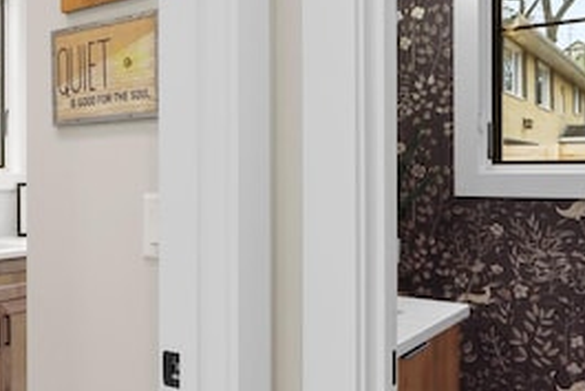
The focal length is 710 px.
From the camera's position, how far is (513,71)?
275 cm

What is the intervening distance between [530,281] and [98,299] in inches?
71.8

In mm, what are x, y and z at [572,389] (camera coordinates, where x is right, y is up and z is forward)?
(902, -635, 2554)

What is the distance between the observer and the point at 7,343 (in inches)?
114

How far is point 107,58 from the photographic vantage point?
44.9 inches

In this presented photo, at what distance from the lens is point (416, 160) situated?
281cm

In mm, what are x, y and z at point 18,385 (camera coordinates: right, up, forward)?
(-1185, -819, 2963)

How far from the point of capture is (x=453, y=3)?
8.80 feet

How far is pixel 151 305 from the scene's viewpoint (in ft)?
3.62

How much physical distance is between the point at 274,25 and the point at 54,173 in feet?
1.57

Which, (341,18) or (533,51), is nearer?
(341,18)

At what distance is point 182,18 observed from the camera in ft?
3.26

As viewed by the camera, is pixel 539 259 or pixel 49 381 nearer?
pixel 49 381

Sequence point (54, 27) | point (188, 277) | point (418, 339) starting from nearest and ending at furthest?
point (188, 277) < point (54, 27) < point (418, 339)

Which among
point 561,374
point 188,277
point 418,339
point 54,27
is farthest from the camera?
point 561,374

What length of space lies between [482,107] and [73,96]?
1.85m

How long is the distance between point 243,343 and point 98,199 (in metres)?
0.36

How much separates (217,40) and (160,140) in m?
0.17

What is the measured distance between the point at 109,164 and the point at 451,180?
5.92ft

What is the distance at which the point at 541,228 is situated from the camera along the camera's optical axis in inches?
102

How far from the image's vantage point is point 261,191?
1031 mm

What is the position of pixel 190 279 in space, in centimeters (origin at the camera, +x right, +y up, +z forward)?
(-15, -12, 100)

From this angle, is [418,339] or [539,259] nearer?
[418,339]
